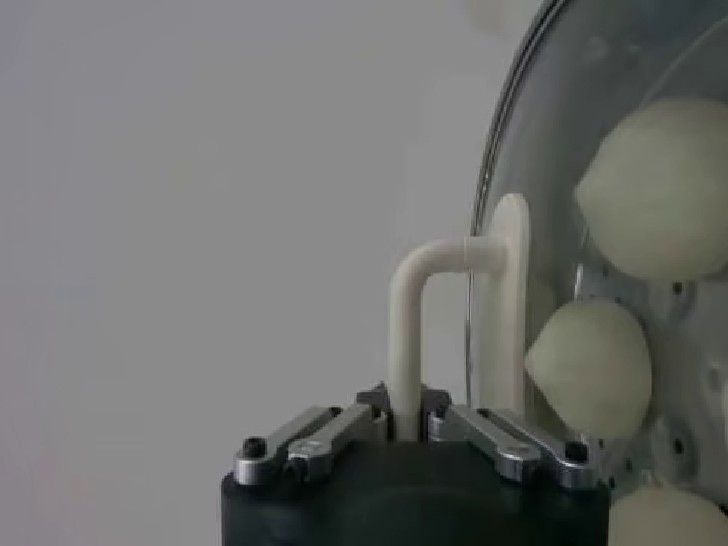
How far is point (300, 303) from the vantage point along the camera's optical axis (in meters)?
0.495

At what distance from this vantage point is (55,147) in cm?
48.8

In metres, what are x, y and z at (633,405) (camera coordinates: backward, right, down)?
(-0.239, 0.136, 0.067)

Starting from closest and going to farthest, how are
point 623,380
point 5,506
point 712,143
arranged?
point 712,143 < point 623,380 < point 5,506

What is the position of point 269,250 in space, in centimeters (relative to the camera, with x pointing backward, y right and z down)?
(-49.4, -9.5, -2.3)

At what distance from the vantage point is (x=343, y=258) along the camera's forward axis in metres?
0.498

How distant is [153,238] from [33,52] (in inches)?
8.56

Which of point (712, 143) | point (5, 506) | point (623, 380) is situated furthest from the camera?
point (5, 506)

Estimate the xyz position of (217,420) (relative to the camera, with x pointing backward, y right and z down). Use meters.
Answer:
(-0.487, -0.145, 0.146)

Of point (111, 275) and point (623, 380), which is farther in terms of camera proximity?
point (111, 275)

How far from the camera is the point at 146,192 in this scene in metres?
0.489

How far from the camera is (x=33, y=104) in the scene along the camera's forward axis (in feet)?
1.602

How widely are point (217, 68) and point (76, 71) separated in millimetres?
137

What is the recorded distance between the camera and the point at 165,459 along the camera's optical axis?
483mm

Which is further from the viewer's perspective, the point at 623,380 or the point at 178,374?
the point at 178,374

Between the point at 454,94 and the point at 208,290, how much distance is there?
32.1 cm

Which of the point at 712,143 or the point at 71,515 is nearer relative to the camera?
the point at 712,143

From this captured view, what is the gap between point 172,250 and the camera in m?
0.489

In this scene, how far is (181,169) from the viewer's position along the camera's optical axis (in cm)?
49.2

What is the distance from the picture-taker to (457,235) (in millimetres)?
502

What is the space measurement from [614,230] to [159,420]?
17.53 inches

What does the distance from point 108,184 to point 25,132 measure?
0.094 meters

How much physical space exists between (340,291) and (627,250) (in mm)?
325
